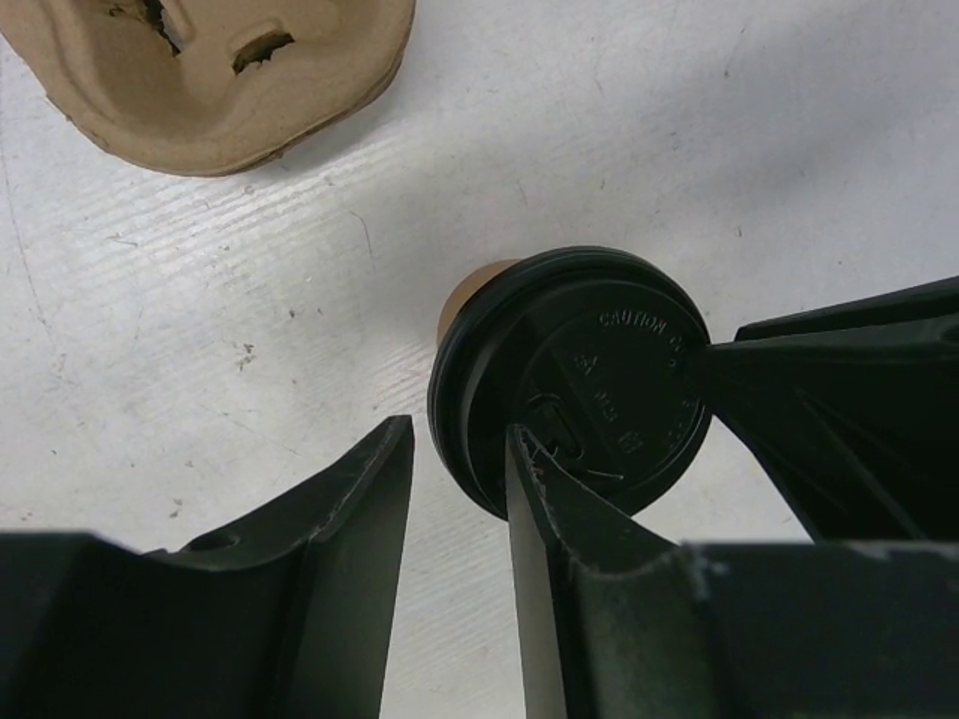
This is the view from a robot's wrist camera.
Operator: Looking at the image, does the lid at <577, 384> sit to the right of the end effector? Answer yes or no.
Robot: Yes.
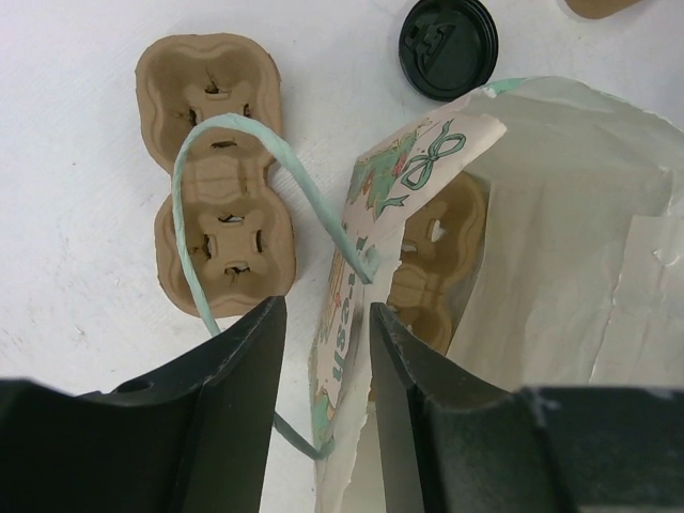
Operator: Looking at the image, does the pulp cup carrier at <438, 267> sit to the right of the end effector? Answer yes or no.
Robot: Yes.
